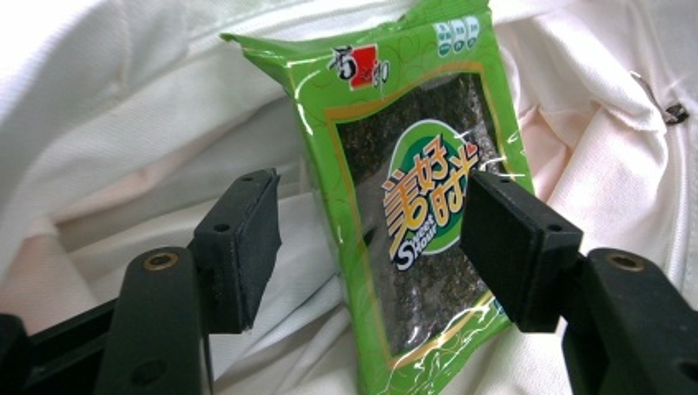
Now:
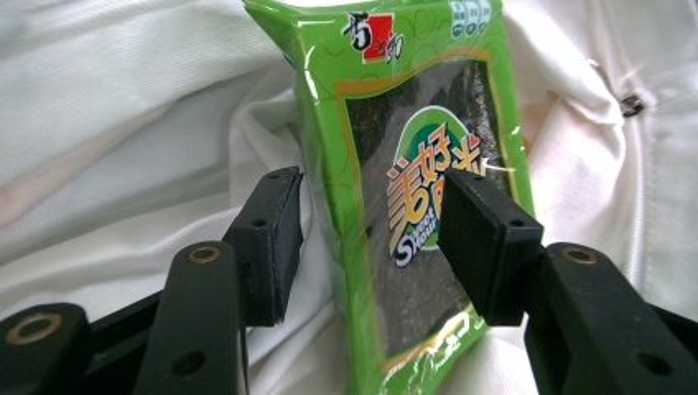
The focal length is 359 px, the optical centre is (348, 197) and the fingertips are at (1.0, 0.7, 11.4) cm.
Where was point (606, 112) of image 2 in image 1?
[647, 120]
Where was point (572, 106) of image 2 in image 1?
[613, 114]
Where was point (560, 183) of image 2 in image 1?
[601, 187]
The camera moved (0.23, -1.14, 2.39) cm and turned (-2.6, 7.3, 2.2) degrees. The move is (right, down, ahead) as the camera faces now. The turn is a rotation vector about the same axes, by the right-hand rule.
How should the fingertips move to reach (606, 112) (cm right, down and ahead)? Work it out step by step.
Match in image 1: (647, 120)
Lens distortion: small
With the camera's turn undone = (647, 120) rotated by (2.6, -7.3, -2.2) degrees = (576, 101)
Disparity in x = 576 - 606 = -30 px
Pixels from centre = 576 - 348 = 228 px
Depth = (focal length * move right - pixels from centre * move ahead) / disparity = (359 * 0.23 - 228 * 2.39) / (-30) = (82.57 - 544.92) / (-30) = -462.35 / (-30) = 15.4 cm
Right of the camera = (x - centre x) * depth / focal length = (606 - 348) * 15.4 / 359 = 11.1 cm
Down from the camera = (y - centre y) * depth / focal length = (112 - 197) * 15.4 / 359 = -3.6 cm
From the fingertips = (right, down, depth) - fingertips = (11.1, -3.6, 15.4) - (1.0, 0.7, 11.4) = (10.1, -4.3, 4.0) cm
Between the fingers? no
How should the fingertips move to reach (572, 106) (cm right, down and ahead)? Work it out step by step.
Match in image 1: (613, 114)
Lens distortion: small, but the point shifts too little to triangulate reliably
Depth by eye: about 16.3 cm
Right of the camera = (x - centre x) * depth / focal length = (572 - 348) * 16.3 / 359 = 10.2 cm
Down from the camera = (y - centre y) * depth / focal length = (106 - 197) * 16.3 / 359 = -4.1 cm
From the fingertips = (right, down, depth) - fingertips = (10.2, -4.1, 16.3) - (1.0, 0.7, 11.4) = (9.2, -4.8, 4.9) cm
Between the fingers? no
